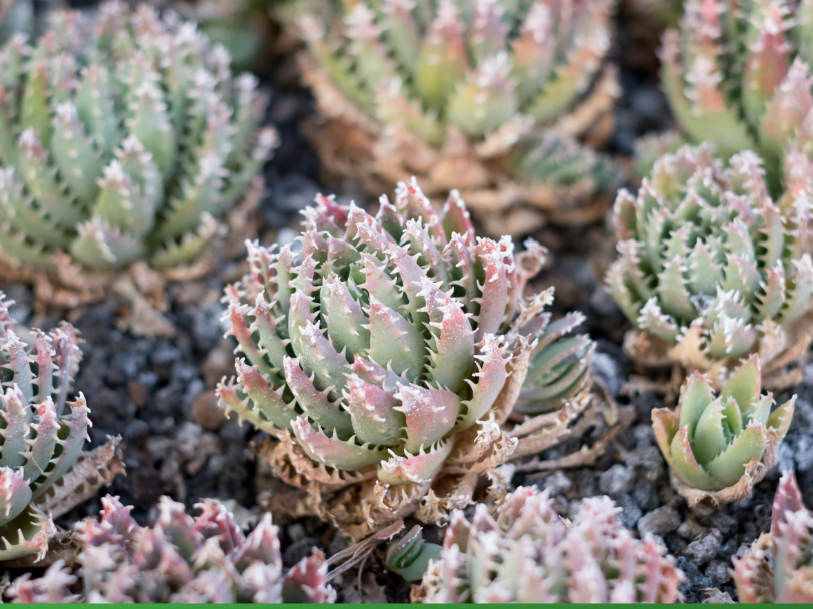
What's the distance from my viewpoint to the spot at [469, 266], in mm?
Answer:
429 millimetres
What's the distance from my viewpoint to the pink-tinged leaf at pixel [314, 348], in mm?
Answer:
413 millimetres
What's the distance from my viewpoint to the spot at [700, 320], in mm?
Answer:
462 millimetres
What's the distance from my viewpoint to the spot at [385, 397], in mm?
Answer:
407 millimetres
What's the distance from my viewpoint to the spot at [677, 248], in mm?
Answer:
469 millimetres
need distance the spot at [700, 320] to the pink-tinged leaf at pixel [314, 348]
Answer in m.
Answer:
0.138 metres
